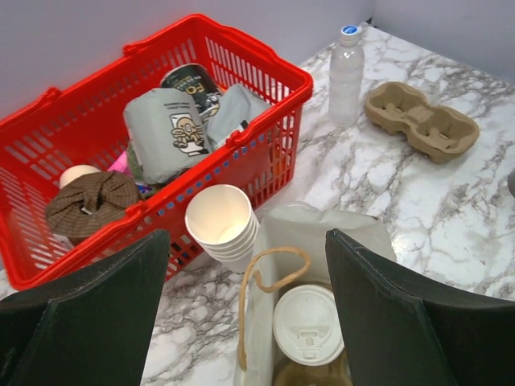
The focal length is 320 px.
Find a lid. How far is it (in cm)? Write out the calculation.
Pixel: (306, 323)
Opposite edges: (298, 287), (314, 365)
Size in pixels = √((314 − 298)² + (365 − 287)²) = 80 px
Actual size ≈ 8.7 cm
Depth = focal length × actual size ÷ size in pixels = 320 × 8.7 ÷ 80 = 34.8 cm
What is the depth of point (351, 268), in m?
0.109
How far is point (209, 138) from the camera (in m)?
0.491
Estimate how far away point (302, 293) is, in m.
0.380
